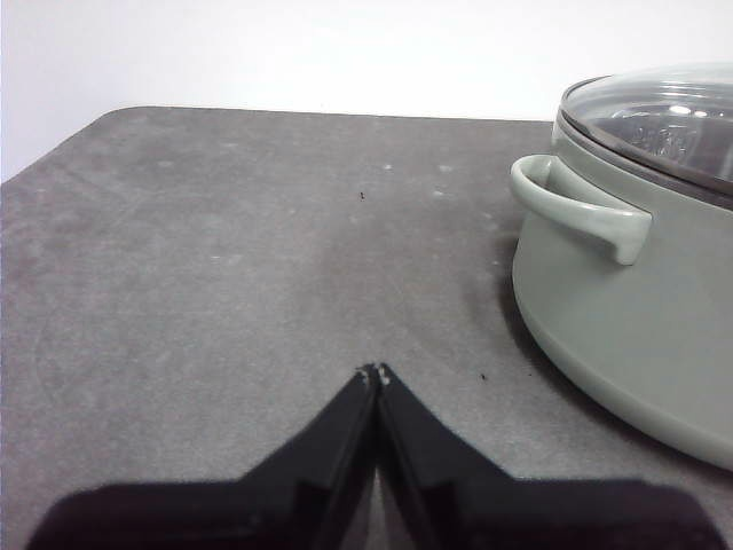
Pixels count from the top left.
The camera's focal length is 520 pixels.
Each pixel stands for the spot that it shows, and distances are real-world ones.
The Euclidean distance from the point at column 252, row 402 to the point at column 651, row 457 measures 8.1 inches.
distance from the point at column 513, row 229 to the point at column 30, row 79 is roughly 27.0 inches
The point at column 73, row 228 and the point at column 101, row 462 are 10.3 inches apart.
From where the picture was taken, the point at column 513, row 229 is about 18.5 inches away.
